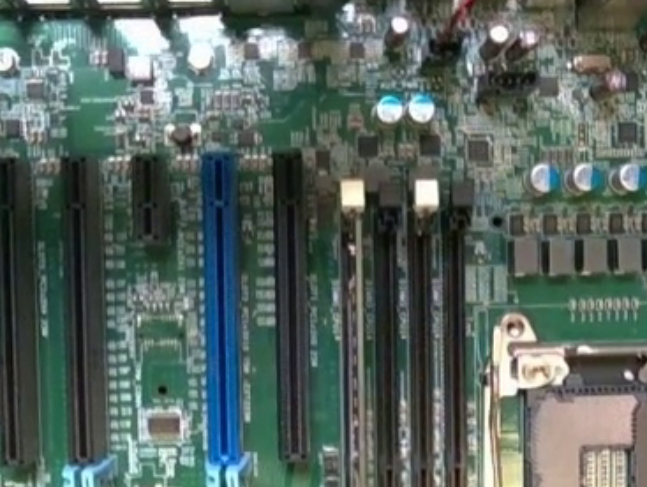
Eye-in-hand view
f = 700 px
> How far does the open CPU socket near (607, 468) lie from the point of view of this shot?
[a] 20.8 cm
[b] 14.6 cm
a
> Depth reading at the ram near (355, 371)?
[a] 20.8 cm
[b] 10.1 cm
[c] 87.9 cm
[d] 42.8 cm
a
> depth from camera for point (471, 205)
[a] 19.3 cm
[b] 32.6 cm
a
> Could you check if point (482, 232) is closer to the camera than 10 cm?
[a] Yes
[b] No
b
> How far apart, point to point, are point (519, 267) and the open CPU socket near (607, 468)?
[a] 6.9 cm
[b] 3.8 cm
a
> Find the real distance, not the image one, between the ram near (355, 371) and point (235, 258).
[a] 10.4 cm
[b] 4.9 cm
b
